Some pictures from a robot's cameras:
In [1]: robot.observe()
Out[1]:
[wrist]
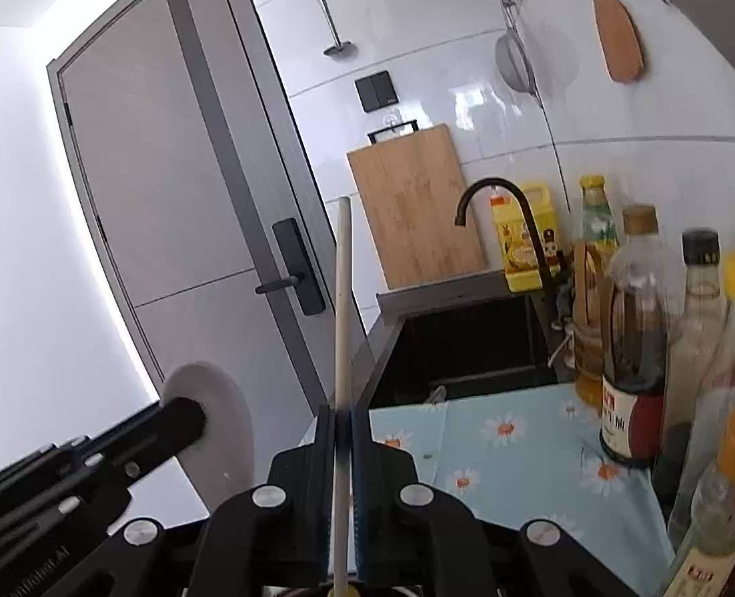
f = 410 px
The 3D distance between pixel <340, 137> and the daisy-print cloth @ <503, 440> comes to 800 millimeters.
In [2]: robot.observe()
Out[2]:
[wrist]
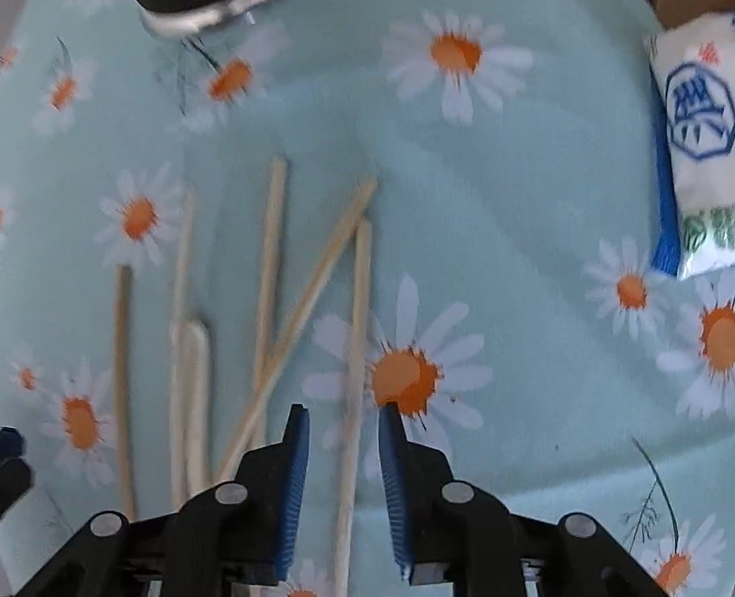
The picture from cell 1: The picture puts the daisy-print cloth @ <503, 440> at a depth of 467 millimeters.
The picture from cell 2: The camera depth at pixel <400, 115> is 148 millimeters.
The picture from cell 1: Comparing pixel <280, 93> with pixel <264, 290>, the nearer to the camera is pixel <280, 93>.
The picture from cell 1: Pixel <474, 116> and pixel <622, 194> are 491 millimeters apart.
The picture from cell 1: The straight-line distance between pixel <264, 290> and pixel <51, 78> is 1291 millimeters.
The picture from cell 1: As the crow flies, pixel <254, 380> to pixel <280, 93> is 915 millimeters.
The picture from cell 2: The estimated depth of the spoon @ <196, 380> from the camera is 147 millimeters.
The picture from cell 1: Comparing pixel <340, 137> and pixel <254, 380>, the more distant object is pixel <254, 380>.
